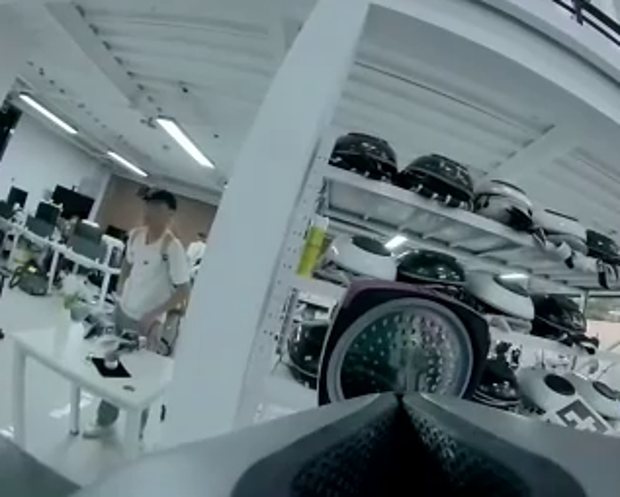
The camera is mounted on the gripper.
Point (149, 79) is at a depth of 294 cm.
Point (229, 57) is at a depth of 224 cm.
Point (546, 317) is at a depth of 106 cm.
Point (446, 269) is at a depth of 108 cm.
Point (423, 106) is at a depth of 201 cm.
